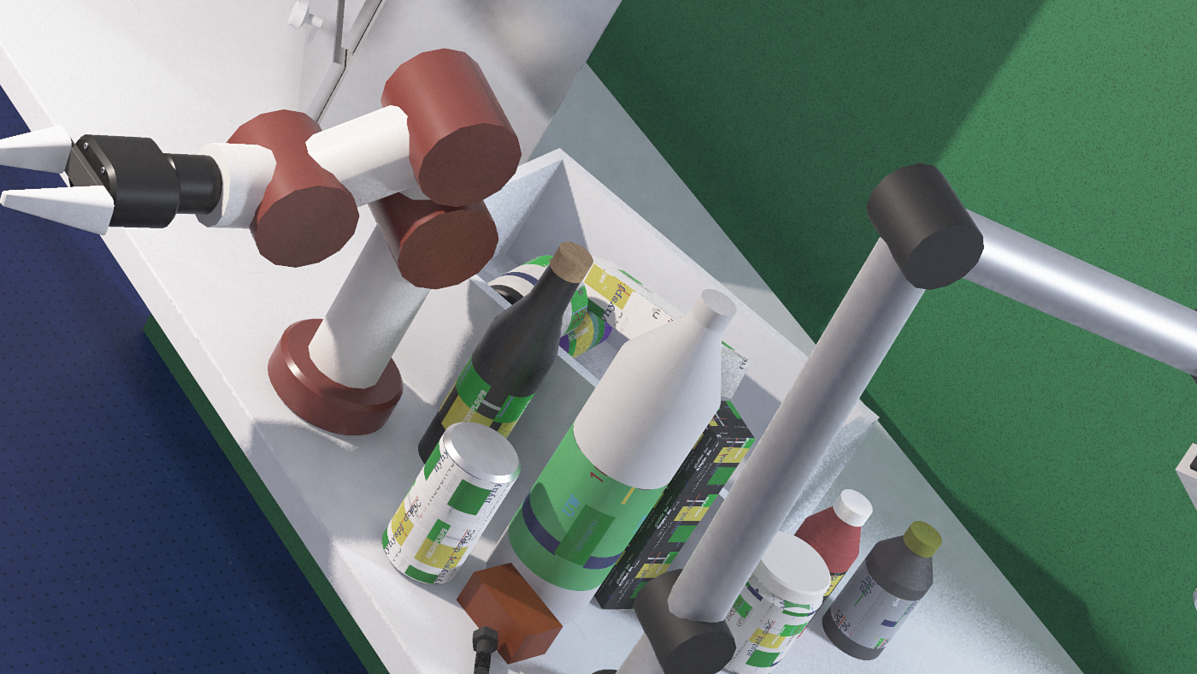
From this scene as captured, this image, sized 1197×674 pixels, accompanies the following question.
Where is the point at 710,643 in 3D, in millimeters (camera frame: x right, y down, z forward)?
(83, 227, 2241)

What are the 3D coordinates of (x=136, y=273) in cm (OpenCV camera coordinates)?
(-38.6, -5.3, 252.1)

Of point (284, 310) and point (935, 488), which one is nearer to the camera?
point (284, 310)

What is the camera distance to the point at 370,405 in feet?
8.026

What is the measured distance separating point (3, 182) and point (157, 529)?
62.4cm

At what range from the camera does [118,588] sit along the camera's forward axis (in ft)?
11.379

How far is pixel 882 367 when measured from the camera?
296.8 cm

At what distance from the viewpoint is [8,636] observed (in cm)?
332.5

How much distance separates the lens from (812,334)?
303.2 cm

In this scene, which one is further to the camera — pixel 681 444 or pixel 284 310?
pixel 284 310

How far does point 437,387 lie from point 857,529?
372 millimetres

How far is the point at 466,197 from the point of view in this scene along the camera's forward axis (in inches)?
91.57

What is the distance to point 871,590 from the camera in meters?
2.529

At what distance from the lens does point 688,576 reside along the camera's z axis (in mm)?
2228

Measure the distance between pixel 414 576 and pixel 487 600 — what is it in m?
0.061

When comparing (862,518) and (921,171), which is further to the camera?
(862,518)

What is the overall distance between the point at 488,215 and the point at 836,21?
2.434ft
